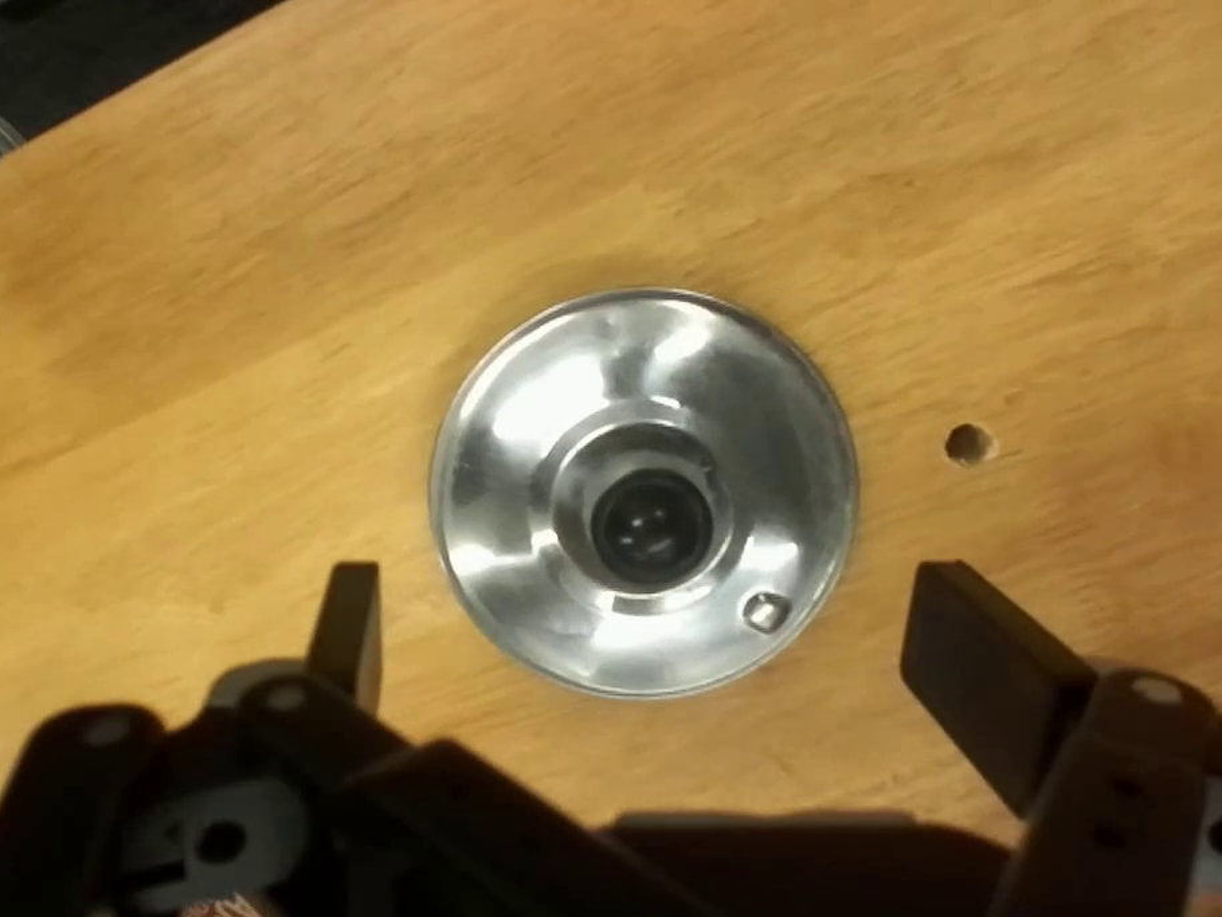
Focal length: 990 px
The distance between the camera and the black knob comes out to twenty centimetres.
